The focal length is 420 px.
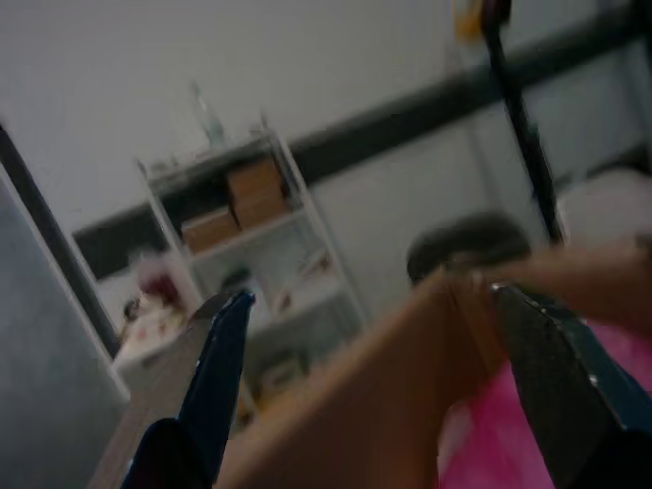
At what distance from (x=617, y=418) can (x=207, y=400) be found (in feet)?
0.222

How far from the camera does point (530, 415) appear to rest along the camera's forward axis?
0.297ft

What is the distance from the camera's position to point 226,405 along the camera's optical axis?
85mm

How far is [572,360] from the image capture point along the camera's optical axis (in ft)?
0.247

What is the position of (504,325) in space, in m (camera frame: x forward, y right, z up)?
(0.105, 0.045, -0.021)

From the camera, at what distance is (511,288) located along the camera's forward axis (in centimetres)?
10.1

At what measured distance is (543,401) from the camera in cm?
8.4

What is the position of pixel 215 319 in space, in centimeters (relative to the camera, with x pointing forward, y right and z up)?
(8.5, -2.3, -1.6)

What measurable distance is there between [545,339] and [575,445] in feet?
0.065

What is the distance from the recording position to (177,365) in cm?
7.5

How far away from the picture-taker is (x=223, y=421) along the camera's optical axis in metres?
0.082

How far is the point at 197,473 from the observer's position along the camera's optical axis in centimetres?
7.2

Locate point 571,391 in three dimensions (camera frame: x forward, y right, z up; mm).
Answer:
(75, 44, -27)

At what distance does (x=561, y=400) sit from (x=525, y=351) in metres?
0.017

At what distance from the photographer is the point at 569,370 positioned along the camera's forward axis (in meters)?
0.076
